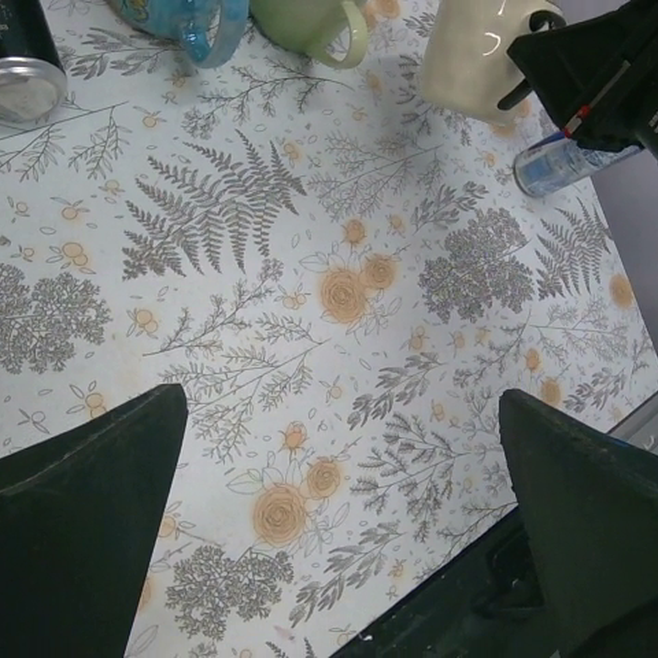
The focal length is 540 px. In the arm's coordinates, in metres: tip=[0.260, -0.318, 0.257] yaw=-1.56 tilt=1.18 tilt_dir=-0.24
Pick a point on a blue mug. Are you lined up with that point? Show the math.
Blue mug: at (184, 21)
Spot straight below the gripper: (155, 433)
Gap right in the image ≈ -0.015 m (measured parallel to the ground, though from here the point appears right of the landing spot)
Gap up in the image ≈ 0.274 m
Image right, in the arm's axes = (cos(yaw), sin(yaw)) = (cos(-1.56), sin(-1.56)) = (0.011, -1.000)
Image up, in the arm's axes = (-sin(yaw), cos(yaw)) = (1.000, 0.011)
Move = gap right × image right + gap up × image up = -0.015 × (0.011, -1.000) + 0.274 × (1.000, 0.011) = (0.274, 0.018) m
Target = tip + move = (0.260, -0.318) + (0.274, 0.018) = (0.534, -0.300) m
Distance to move = √(0.274² + 0.018²) = 0.275 m
Lined up (within 0.02 m)? 0.275 ≥ 0.02, so no
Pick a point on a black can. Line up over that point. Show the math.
Black can: at (4, 54)
Spot straight below the gripper: (155, 433)
Gap right in the image ≈ -0.109 m
Gap up in the image ≈ 0.193 m
Image right, in the arm's axes = (cos(yaw), sin(yaw)) = (cos(-1.56), sin(-1.56)) = (0.011, -1.000)
Image up, in the arm's axes = (-sin(yaw), cos(yaw)) = (1.000, 0.011)
Move = gap right × image right + gap up × image up = -0.109 × (0.011, -1.000) + 0.193 × (1.000, 0.011) = (0.192, 0.111) m
Target = tip + move = (0.260, -0.318) + (0.192, 0.111) = (0.452, -0.207) m
Distance to move = √(0.192² + 0.111²) = 0.222 m
Lined up before moving (within 0.02 m)? 0.222 ≥ 0.02, so no
